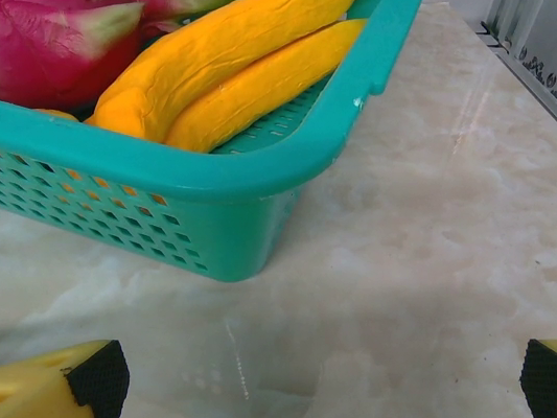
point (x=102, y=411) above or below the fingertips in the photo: below
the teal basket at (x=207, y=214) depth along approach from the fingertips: 4.6 cm
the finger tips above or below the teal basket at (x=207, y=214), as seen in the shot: below
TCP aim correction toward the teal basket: 3.7 cm to the left, 1.4 cm up
